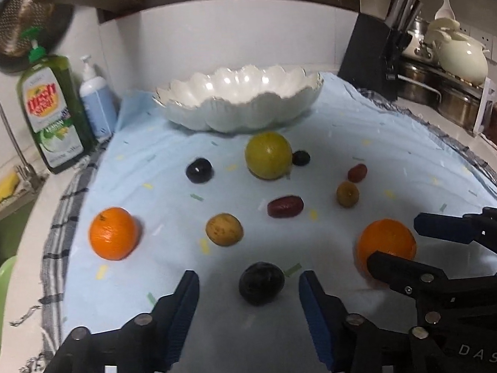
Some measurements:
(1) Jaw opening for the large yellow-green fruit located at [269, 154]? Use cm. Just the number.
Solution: 4.6
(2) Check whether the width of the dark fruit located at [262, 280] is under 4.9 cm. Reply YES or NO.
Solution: YES.
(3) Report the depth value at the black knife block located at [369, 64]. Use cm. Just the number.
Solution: 41.4
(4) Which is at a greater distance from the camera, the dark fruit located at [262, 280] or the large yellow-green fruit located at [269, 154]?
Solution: large yellow-green fruit
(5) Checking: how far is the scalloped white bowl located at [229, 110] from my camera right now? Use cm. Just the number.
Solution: 25.7
